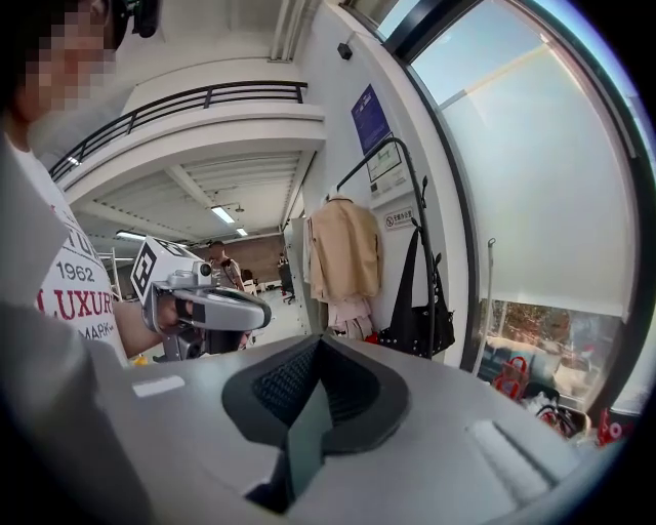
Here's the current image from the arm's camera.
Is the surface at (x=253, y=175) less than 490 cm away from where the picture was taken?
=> Yes.
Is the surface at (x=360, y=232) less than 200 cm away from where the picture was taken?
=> Yes.
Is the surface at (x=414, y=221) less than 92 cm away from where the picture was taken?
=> Yes.
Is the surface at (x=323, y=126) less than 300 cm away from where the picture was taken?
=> Yes.
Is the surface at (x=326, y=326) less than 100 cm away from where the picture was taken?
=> No.
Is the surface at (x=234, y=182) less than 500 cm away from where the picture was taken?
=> Yes.
